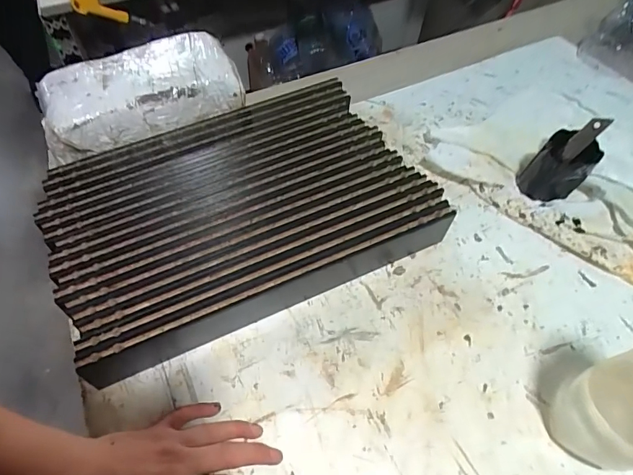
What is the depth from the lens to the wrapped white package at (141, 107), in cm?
51.0
